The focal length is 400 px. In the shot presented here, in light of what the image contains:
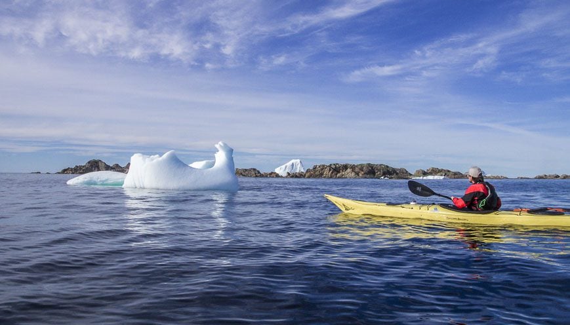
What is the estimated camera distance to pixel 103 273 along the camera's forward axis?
18.9 feet

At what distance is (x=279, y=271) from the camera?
598 centimetres

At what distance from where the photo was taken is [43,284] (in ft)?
17.1

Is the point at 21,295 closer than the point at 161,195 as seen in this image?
Yes

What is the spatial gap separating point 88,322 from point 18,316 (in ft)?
2.62

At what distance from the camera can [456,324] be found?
4.01 m

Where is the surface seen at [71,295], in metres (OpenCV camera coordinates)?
(-2.52, 1.57, 4.73)

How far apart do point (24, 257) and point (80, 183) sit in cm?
3169

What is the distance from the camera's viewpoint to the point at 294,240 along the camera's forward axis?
8789 millimetres

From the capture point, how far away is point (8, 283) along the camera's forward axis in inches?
205

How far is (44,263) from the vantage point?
20.6 ft

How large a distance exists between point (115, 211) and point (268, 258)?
9648 mm

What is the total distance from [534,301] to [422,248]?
3114mm

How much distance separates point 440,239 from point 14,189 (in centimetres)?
3072

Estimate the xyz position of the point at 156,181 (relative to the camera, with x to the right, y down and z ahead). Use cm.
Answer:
(-910, 137, 2830)

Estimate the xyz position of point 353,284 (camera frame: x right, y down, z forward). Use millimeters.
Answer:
(919, 1633, 5336)

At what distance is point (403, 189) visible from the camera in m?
40.5

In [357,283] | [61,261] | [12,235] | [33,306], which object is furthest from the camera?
[12,235]

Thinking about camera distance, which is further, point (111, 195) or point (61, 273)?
point (111, 195)

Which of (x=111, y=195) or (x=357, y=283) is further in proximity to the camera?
(x=111, y=195)

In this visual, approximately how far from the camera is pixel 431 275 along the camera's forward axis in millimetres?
5824

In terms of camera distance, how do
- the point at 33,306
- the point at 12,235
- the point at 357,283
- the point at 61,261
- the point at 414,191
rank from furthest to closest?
the point at 414,191 → the point at 12,235 → the point at 61,261 → the point at 357,283 → the point at 33,306

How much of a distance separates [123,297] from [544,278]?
5685 millimetres
